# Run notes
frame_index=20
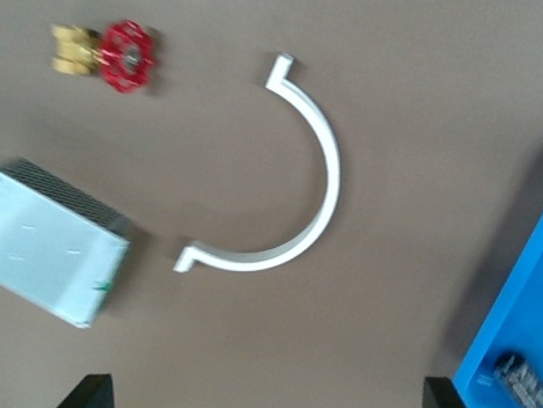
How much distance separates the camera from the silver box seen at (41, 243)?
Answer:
Looks like 44.3cm.
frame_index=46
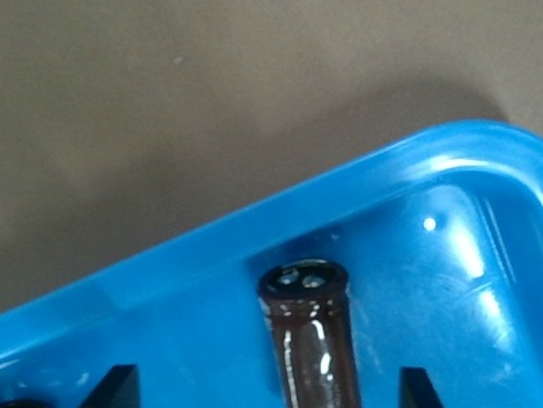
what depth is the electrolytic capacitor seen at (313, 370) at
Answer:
The electrolytic capacitor seen at (313, 370) sits about 16.4cm away.
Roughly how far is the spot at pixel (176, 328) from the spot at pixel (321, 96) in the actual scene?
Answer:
Estimated: 9.7cm.
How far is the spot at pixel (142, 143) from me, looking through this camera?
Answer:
About 17.4cm.
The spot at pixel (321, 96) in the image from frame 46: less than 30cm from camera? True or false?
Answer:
True
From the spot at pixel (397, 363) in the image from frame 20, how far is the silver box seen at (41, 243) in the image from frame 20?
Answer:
Just about 32.8cm.
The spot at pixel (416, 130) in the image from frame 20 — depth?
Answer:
Around 40.6cm.
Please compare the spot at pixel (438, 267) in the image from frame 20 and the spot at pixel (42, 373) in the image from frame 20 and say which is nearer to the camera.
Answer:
Looks like the spot at pixel (438, 267) in the image from frame 20.
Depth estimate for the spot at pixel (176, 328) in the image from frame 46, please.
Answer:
It's about 19.2cm away.
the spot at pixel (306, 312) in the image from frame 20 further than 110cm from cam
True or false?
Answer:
False
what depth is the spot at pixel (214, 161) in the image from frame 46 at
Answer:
About 17.4cm from the camera.
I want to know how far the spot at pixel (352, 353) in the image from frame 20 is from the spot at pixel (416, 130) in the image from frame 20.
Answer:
Around 21.1cm.
